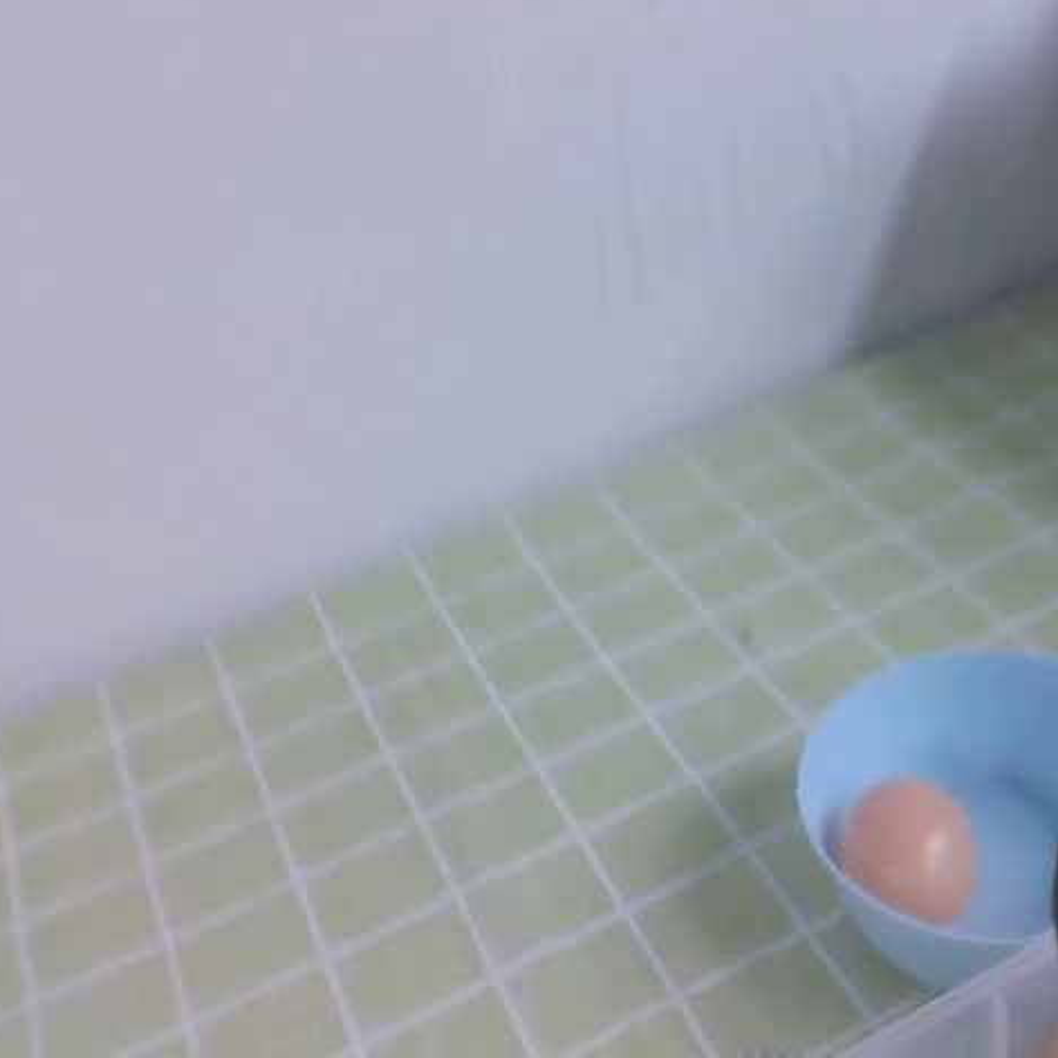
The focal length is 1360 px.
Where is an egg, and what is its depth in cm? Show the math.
Position in the image: (906, 839)
Opposite edges: (851, 814), (975, 876)
Apparent span = √((975 − 851)² + (876 − 814)²) = 139 px
Real span ≈ 4.2 cm
Depth = focal length × real span ÷ apparent span = 1360 × 4.2 ÷ 139 = 41.1 cm
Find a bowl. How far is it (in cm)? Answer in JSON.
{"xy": [976, 720], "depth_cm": 47.5}
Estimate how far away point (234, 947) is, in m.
0.472
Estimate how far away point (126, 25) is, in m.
0.493
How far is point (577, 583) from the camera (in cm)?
61.2
